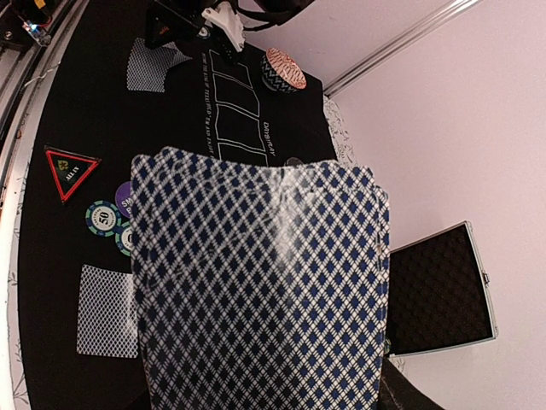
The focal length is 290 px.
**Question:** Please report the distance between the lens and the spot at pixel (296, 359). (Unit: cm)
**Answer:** It's about 6.2 cm away.

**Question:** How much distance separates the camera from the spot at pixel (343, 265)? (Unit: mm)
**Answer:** 70 mm from the camera.

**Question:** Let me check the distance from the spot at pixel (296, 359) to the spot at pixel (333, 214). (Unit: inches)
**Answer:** Looks like 1.5 in.

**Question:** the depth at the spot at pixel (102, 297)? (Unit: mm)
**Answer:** 235 mm.

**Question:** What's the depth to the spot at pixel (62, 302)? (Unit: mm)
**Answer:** That's 204 mm.

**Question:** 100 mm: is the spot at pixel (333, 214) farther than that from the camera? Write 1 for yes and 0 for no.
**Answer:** 0

